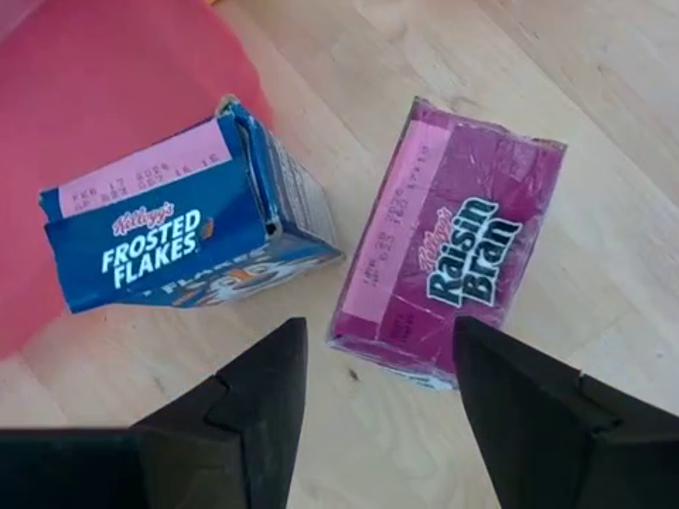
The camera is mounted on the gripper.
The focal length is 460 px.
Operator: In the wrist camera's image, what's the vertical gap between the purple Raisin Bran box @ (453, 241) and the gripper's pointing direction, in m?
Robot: 0.02m up
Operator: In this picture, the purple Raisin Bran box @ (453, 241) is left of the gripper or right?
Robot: right
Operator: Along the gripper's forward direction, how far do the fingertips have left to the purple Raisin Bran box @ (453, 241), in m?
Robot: around 0.02m
